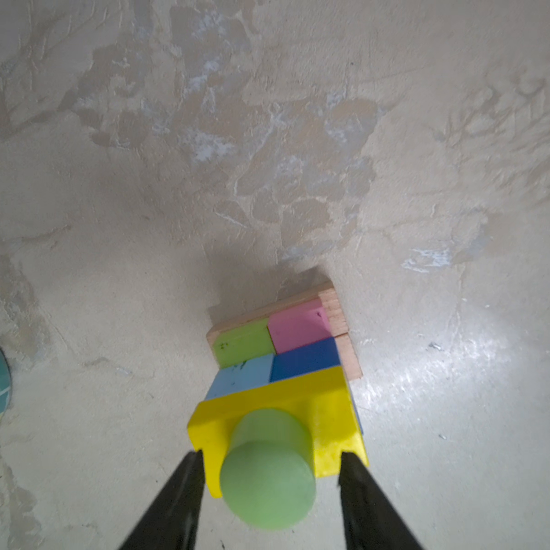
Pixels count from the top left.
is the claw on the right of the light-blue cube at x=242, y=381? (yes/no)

Yes

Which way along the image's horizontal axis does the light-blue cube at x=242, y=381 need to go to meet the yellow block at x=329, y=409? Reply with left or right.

right

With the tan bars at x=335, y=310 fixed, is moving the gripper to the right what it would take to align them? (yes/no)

Yes

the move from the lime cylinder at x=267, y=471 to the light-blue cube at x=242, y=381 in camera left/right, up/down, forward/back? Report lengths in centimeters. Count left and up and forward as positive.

1.2, 1.2, 4.0

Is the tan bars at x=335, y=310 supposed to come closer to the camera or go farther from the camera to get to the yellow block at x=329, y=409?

closer

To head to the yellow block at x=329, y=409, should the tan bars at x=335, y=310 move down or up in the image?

down

